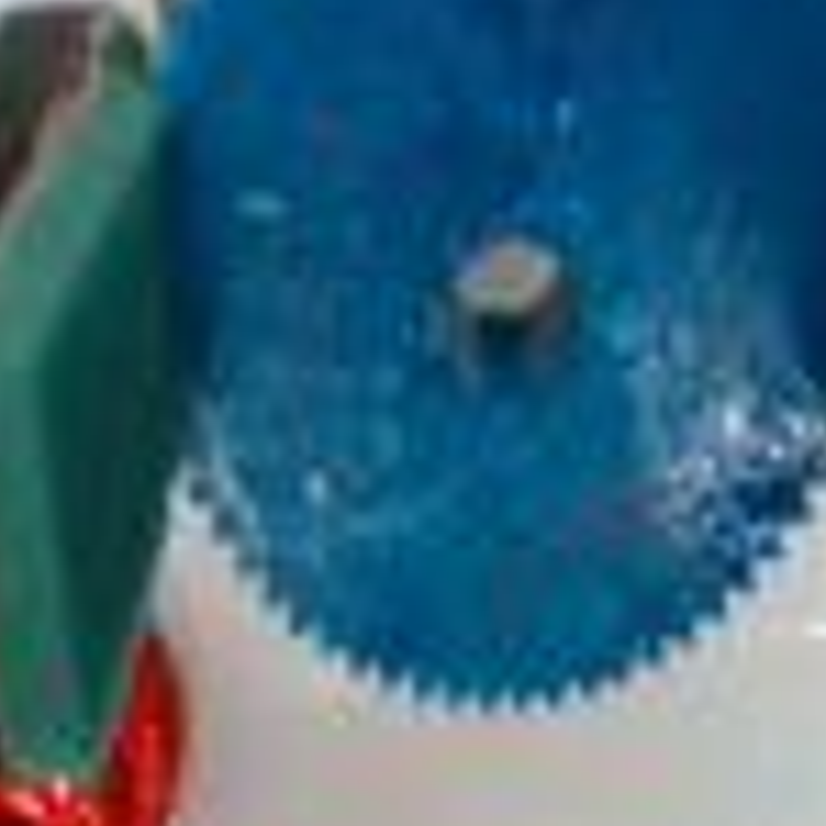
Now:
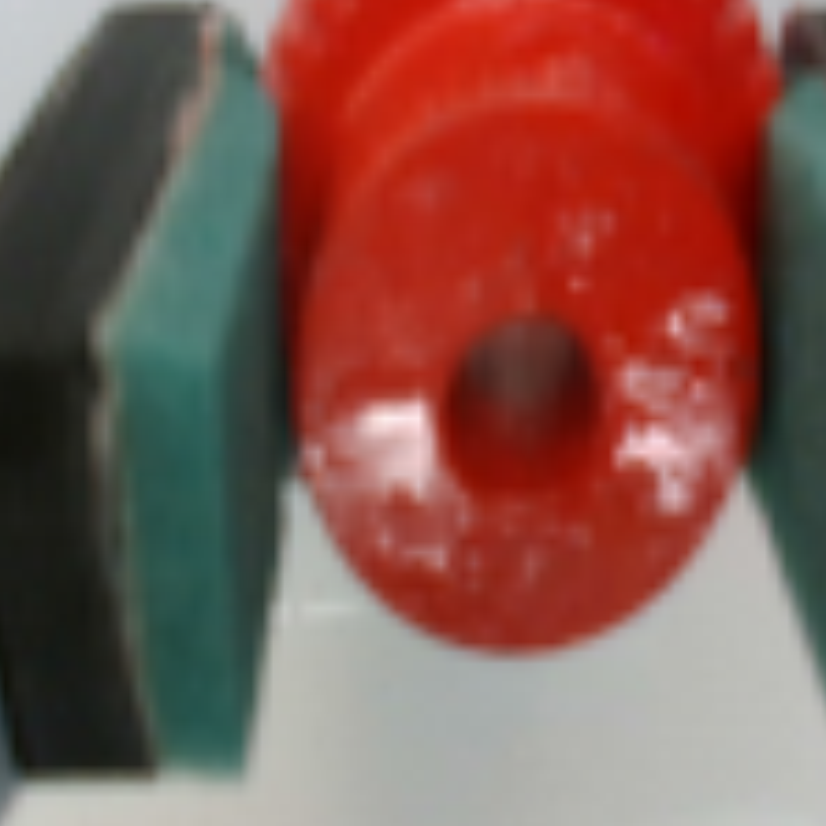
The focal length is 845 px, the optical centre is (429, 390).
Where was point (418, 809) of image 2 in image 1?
[394, 732]
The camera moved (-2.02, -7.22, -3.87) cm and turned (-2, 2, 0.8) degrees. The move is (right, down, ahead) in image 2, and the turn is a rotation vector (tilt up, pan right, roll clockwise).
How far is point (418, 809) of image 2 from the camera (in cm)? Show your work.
Match in image 1: (394, 732)
Lens distortion: too large to triangulate
Depth ≈ 39.4 cm
